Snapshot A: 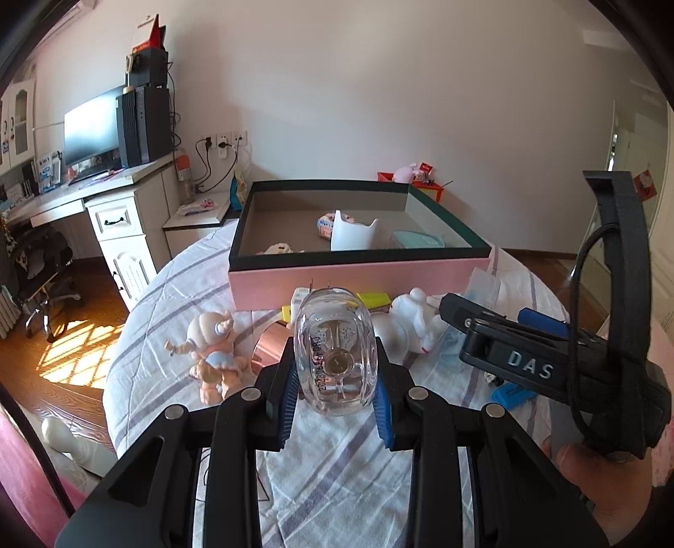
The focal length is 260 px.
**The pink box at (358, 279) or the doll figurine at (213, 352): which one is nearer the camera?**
the doll figurine

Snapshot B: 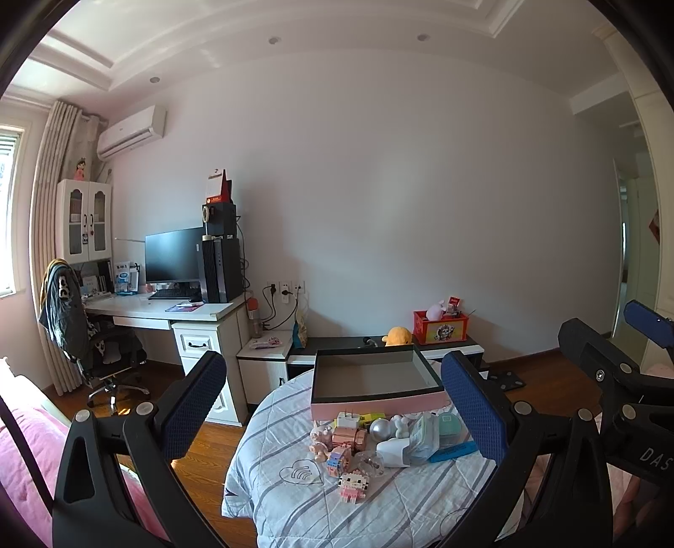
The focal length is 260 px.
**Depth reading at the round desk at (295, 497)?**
27.9 cm

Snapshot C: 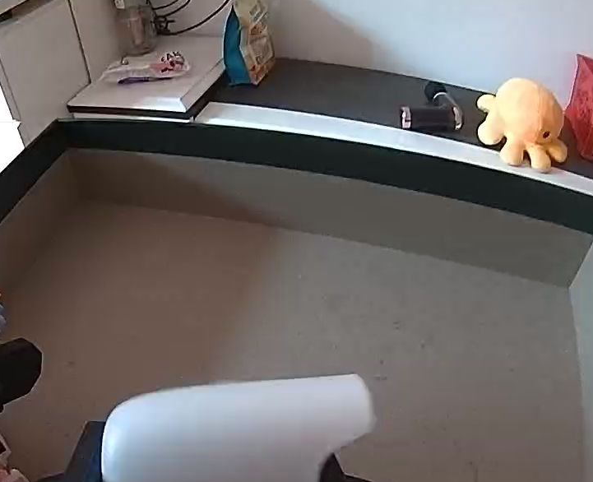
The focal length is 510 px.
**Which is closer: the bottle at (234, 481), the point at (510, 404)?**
the bottle at (234, 481)

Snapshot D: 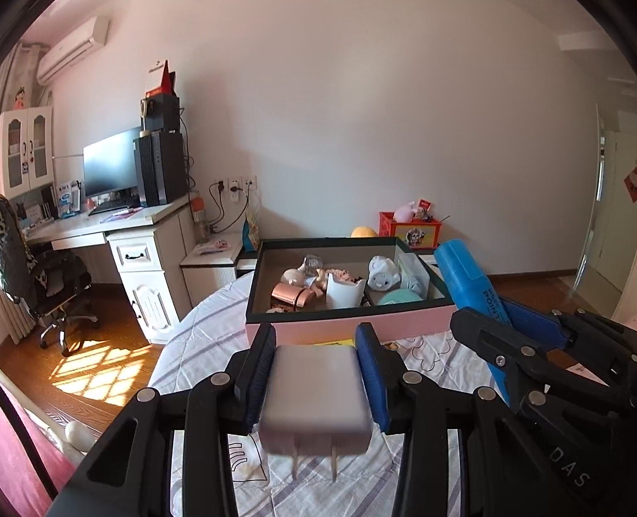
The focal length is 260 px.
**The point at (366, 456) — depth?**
17.5 cm

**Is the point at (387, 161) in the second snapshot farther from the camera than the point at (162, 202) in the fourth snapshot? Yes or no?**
yes

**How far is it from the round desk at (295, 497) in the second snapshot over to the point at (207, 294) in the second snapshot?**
131.7 cm

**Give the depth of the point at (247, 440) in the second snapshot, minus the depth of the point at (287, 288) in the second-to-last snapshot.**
18.0 cm

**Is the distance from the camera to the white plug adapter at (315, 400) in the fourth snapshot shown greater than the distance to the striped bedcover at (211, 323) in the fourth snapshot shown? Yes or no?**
no

